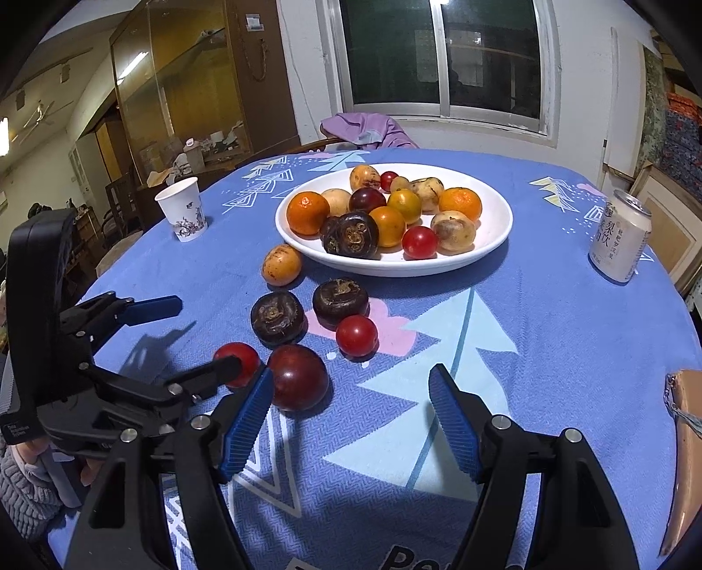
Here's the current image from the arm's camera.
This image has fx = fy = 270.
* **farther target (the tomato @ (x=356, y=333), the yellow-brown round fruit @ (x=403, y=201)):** the yellow-brown round fruit
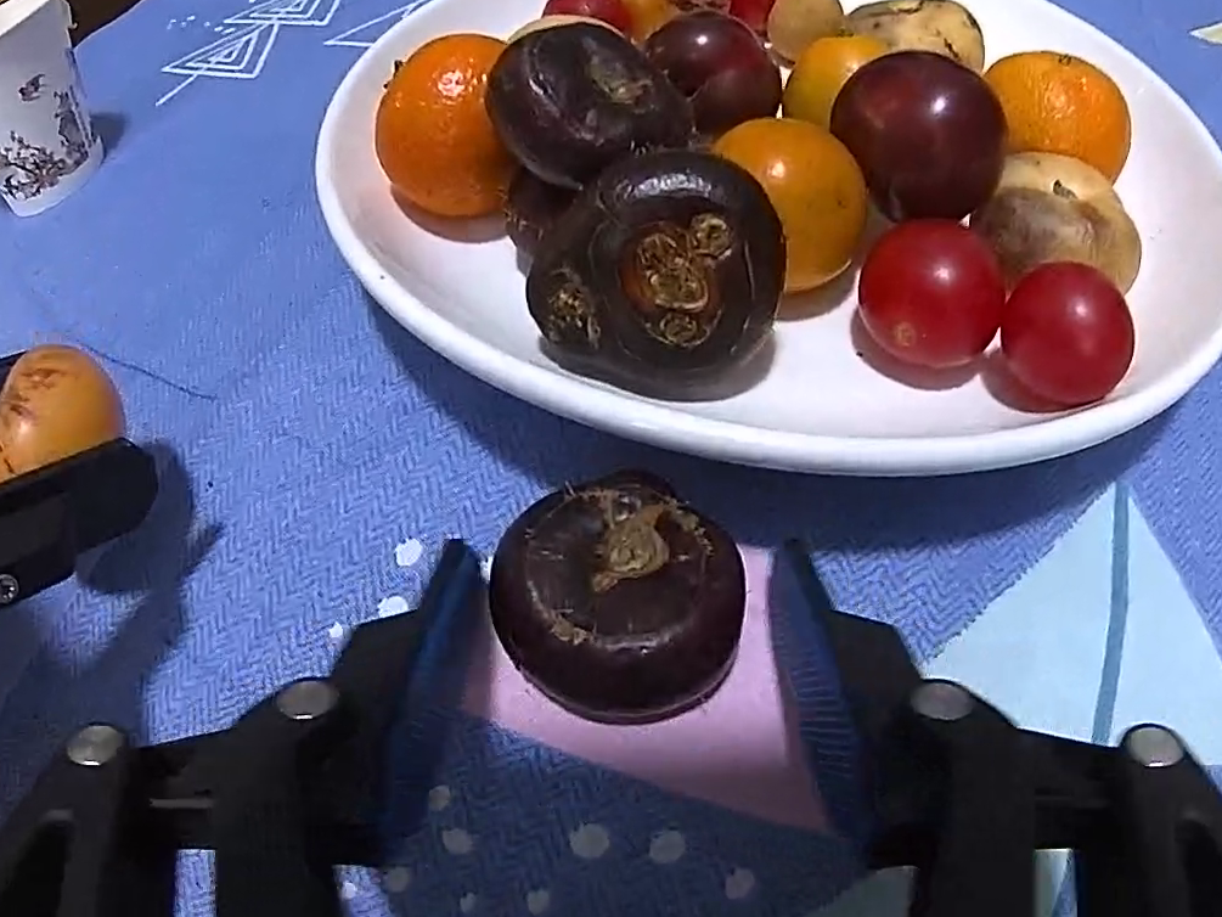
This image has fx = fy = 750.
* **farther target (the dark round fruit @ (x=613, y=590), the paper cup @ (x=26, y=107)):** the paper cup
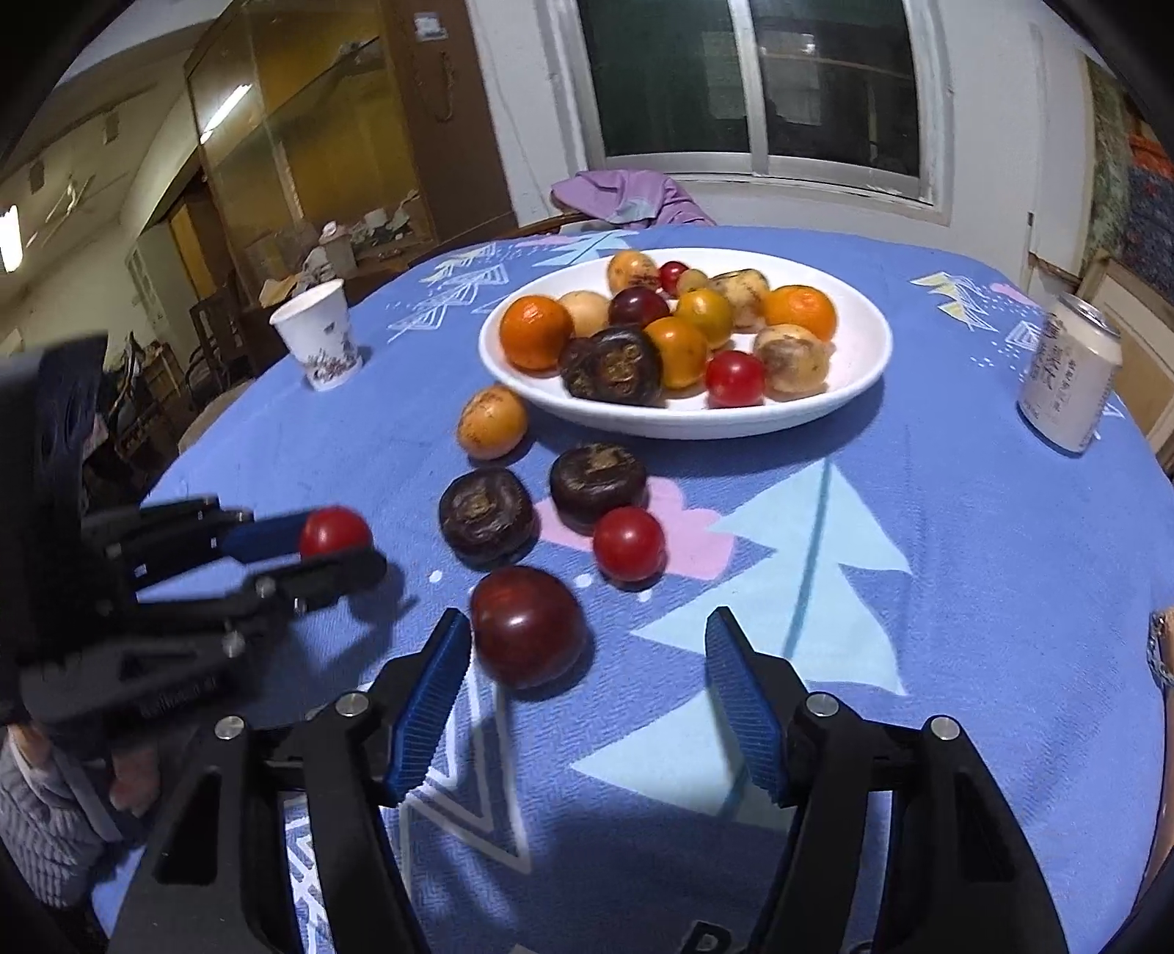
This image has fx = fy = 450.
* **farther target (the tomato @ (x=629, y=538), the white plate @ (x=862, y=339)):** the white plate
